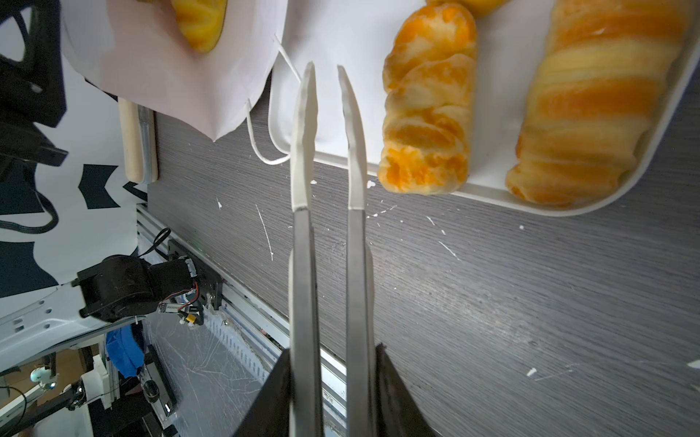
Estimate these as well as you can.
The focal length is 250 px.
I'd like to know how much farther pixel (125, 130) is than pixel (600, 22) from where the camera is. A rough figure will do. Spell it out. Three hundred seventy-four millimetres.
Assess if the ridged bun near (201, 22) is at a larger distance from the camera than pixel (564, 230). Yes.
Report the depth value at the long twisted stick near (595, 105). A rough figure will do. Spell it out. One hundred twenty-three millimetres.
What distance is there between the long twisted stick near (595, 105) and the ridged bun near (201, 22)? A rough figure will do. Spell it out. Three hundred seventy-three millimetres.
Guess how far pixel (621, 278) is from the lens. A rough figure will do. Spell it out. One hundred forty-seven millimetres.
